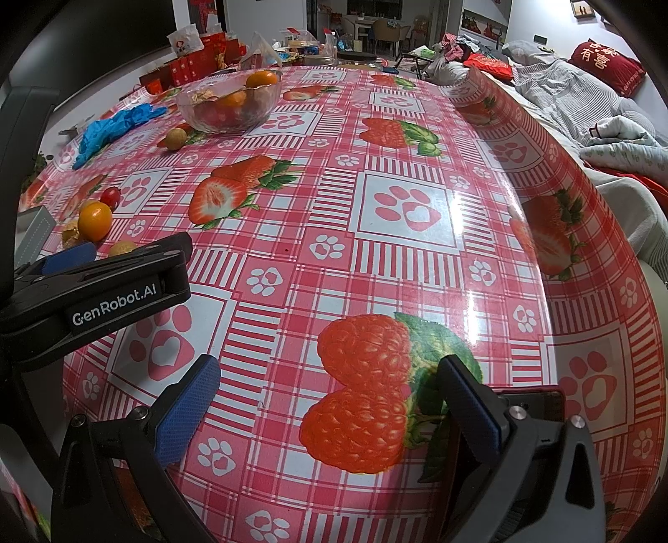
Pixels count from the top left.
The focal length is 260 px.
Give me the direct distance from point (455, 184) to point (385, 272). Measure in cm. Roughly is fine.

My estimate is 12 centimetres.

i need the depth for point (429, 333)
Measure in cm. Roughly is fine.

Somewhere near 12 centimetres.

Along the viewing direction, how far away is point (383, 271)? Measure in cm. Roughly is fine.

Depth: 14 centimetres.

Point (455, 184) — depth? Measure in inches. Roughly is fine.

Roughly 7 inches.

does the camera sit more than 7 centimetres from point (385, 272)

Yes

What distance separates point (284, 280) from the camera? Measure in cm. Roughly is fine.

Somewhere near 14 centimetres.

